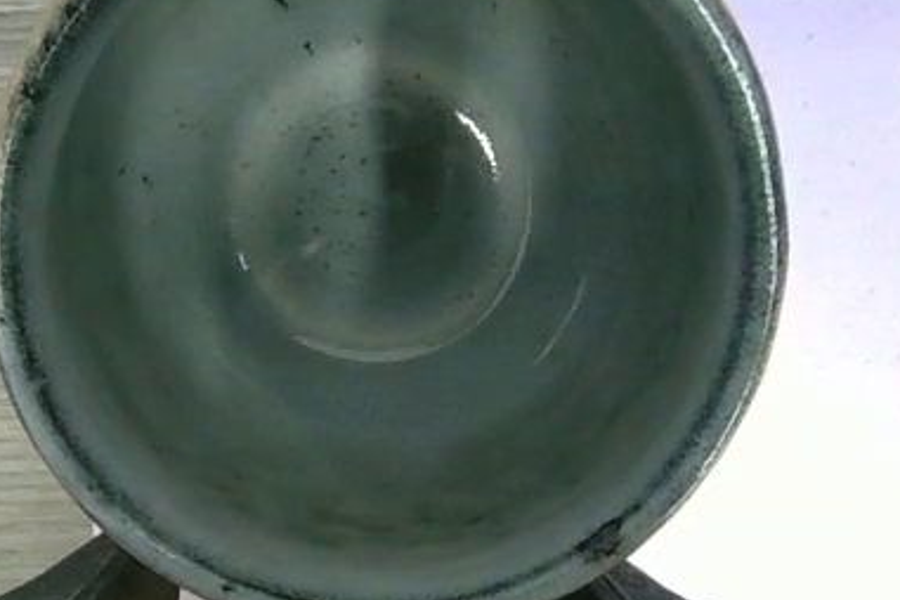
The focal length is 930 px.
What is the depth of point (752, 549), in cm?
19.6
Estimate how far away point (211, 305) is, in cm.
11.1
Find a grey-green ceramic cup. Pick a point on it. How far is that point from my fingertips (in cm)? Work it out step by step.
Where the fingertips would meet: at (351, 533), depth ~ 14.9 cm
Grey-green ceramic cup: at (381, 244), depth ~ 12.0 cm
Forward = object depth - fingertip depth = 12.0 - 14.9 = -2.9 cm
Right of the fingertips ~ 0.4 cm
Down from the fingertips ~ -4.1 cm
Straight-line distance = sqrt(forward**2 + right**2 + down**2) = sqrt((-2.9)**2 + 0.4**2 + (-4.1)**2) = 5.0 cm
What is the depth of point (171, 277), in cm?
10.6
